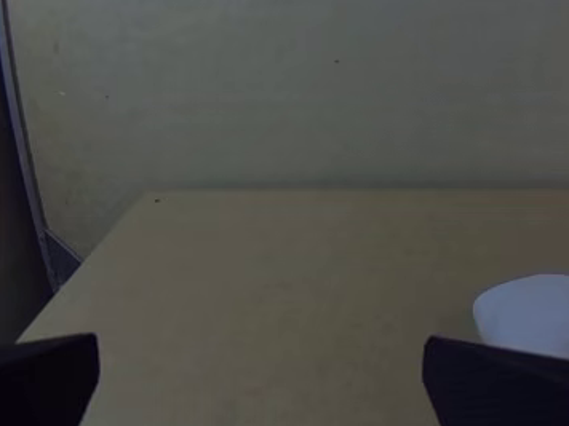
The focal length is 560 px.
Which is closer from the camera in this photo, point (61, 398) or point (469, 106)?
point (61, 398)

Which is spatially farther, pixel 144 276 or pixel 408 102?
pixel 408 102

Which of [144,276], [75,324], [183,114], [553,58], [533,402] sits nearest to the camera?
[533,402]

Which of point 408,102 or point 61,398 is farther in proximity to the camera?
point 408,102

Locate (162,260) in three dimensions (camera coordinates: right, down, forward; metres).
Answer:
(-0.103, 0.041, 0.458)

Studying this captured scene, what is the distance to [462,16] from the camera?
20.38 inches

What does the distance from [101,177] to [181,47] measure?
0.191 m

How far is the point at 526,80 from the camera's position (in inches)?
20.99

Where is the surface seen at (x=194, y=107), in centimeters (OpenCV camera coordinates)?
(-9.8, -11.6, 59.4)

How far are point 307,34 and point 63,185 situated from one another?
35.4 cm

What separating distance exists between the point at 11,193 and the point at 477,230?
57.5 cm

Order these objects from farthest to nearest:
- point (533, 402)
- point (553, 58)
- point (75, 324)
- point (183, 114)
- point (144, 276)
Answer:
1. point (183, 114)
2. point (553, 58)
3. point (144, 276)
4. point (75, 324)
5. point (533, 402)

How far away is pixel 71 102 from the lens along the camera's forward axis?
0.608m

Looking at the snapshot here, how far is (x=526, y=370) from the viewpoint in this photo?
0.072m

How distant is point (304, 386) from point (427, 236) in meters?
0.203

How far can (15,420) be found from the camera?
0.227 ft

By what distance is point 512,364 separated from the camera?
0.076 meters

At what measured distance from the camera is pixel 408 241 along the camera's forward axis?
45.8 centimetres

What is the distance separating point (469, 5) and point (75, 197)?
1.674 ft

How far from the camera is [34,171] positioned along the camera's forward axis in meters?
0.652

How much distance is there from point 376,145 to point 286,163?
10.0cm

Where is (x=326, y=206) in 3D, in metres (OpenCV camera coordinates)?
(0.041, -0.006, 0.533)

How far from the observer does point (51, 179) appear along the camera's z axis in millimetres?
654
